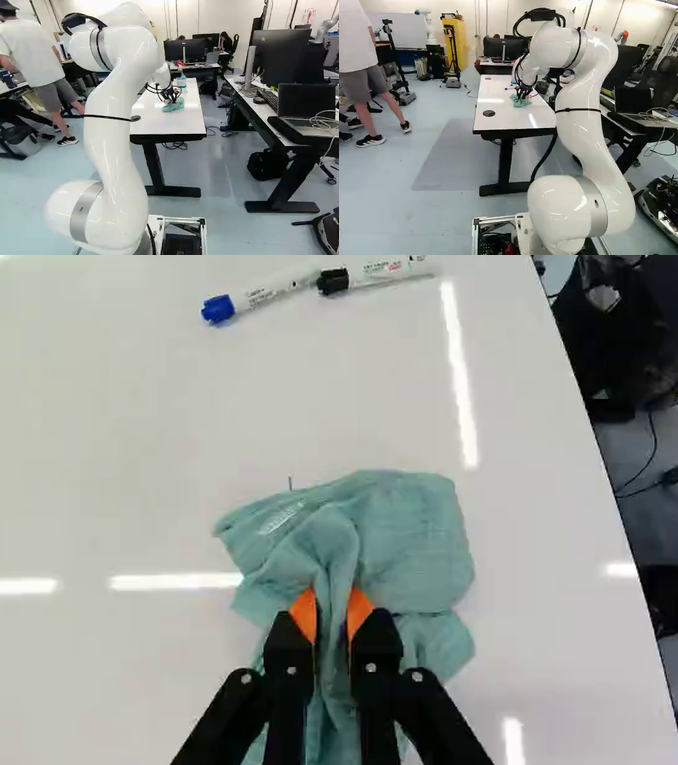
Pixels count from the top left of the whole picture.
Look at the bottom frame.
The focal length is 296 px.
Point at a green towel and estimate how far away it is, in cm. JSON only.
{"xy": [400, 544], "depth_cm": 20.0}
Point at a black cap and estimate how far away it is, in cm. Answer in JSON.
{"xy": [334, 280], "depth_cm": 27.7}
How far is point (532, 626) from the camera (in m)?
0.22
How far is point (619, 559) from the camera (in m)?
0.23
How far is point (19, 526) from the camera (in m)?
0.24
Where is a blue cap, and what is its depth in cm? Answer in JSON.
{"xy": [221, 308], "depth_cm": 27.2}
